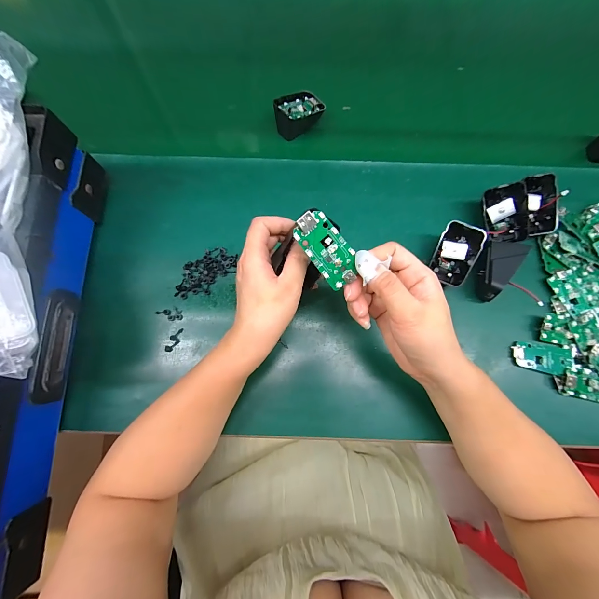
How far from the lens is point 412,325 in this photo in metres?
0.208

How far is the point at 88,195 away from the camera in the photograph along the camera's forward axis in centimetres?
32.7

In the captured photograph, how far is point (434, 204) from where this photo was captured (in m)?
0.366

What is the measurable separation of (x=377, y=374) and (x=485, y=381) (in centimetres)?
10.7

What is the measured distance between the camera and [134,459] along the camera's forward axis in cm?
23.9

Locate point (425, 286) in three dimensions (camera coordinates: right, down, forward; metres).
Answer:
(0.098, -0.010, 0.219)

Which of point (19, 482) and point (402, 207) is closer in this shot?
point (19, 482)

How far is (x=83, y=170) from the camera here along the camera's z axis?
31.9cm

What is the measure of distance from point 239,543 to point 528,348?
38.3 centimetres

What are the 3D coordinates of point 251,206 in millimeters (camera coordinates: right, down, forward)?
(-63, -122, 367)

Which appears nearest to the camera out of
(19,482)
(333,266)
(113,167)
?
(333,266)

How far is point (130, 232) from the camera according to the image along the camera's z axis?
1.144ft

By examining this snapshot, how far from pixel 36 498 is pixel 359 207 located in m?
0.459

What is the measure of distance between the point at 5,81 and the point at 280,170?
10.11 inches

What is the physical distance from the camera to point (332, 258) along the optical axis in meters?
0.220

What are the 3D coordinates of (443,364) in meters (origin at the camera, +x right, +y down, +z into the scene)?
(0.110, 0.050, 0.214)

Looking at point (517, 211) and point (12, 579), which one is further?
point (517, 211)

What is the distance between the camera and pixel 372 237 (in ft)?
1.173

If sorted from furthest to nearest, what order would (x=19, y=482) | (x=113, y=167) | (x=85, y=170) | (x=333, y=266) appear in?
(x=113, y=167), (x=85, y=170), (x=19, y=482), (x=333, y=266)

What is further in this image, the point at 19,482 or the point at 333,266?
the point at 19,482

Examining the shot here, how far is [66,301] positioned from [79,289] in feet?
0.087

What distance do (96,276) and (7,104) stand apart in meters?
0.172

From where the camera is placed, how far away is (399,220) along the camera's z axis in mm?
365
